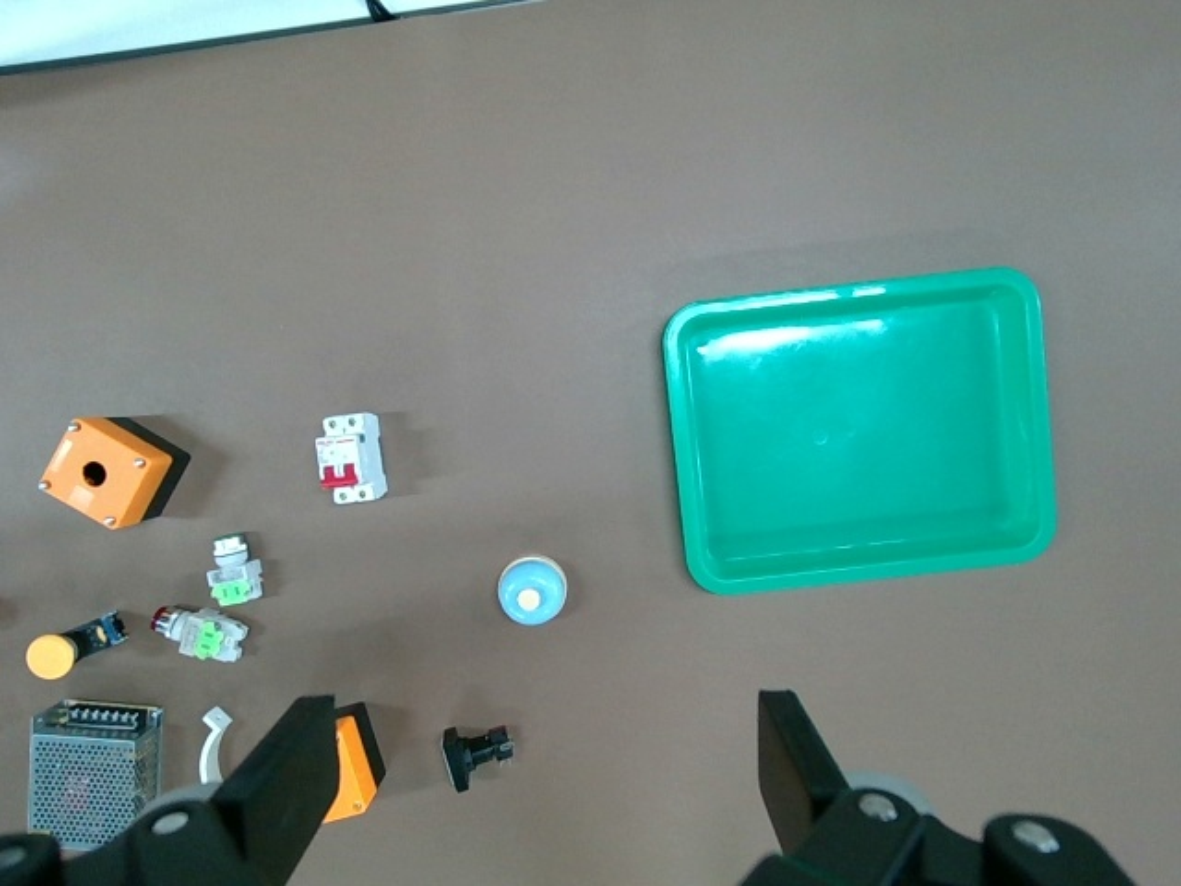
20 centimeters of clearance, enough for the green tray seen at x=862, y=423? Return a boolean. false
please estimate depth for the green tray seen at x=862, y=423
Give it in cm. 65.8
